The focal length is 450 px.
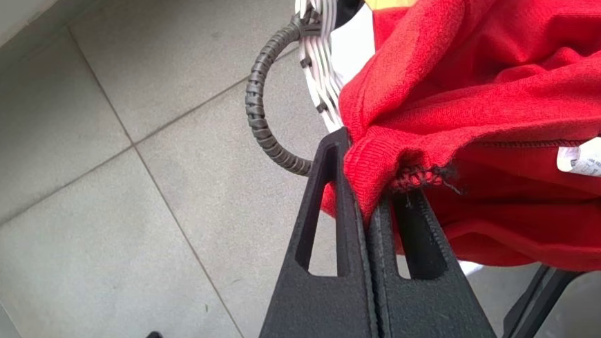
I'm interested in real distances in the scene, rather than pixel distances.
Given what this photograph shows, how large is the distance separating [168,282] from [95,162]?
0.276 meters

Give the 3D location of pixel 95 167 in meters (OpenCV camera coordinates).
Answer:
(-0.395, -0.004, 0.880)

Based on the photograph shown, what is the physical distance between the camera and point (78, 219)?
0.943 meters

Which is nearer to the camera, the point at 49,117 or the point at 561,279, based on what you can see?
the point at 561,279

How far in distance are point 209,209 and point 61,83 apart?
1.168 ft

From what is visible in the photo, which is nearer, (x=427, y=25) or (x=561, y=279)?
(x=427, y=25)

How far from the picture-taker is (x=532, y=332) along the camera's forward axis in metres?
0.450

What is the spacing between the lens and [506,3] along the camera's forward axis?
0.683 ft

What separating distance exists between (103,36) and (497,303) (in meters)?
0.786

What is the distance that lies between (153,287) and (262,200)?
0.339m

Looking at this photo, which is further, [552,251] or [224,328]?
[224,328]

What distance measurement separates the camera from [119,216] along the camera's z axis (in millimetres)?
906

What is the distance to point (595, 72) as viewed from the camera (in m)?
0.162

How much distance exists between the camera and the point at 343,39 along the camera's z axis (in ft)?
1.164

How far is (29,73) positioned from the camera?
84.5cm

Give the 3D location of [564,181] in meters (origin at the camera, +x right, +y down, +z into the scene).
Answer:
(0.100, 0.005, 0.167)

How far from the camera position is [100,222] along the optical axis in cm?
92.7
